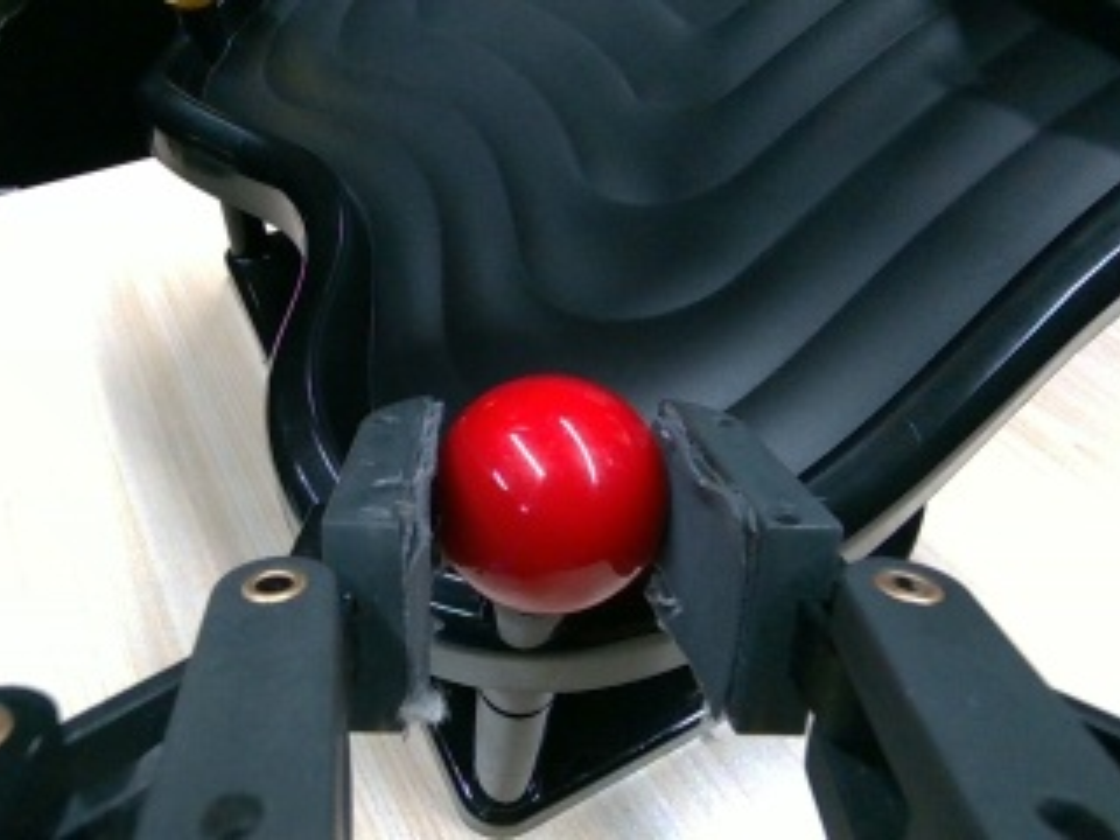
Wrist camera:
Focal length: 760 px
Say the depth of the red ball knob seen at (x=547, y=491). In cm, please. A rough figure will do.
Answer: 8 cm.
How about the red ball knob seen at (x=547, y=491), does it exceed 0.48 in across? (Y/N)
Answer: Y.
